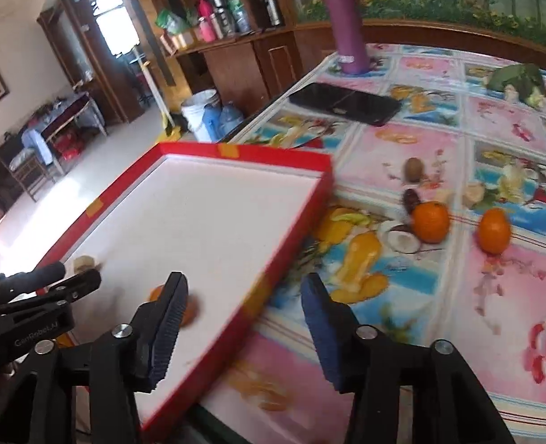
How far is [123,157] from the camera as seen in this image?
7.719 ft

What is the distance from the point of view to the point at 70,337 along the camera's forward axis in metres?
0.186

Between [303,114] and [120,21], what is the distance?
4.395m

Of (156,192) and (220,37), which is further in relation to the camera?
(220,37)

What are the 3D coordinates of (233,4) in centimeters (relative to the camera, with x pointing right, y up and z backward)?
(-20.8, 136.4, -131.9)

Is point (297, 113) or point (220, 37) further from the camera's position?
point (220, 37)

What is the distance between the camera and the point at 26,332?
0.098m

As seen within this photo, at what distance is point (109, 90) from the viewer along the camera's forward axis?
281.5 centimetres

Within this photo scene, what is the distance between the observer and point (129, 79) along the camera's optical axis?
306.1 centimetres

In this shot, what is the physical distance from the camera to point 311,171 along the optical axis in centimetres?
25.5

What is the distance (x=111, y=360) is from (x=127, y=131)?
3564mm

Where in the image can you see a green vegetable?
(521, 81)

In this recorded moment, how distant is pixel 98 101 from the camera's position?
3045 mm

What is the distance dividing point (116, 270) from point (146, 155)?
18.2 centimetres

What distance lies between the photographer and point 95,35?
2.315 m

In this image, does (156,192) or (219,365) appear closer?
(219,365)

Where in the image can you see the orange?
(190, 312)

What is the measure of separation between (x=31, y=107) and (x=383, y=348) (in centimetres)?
524.8

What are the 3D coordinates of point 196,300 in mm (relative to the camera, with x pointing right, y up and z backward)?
(-56, -59, -195)
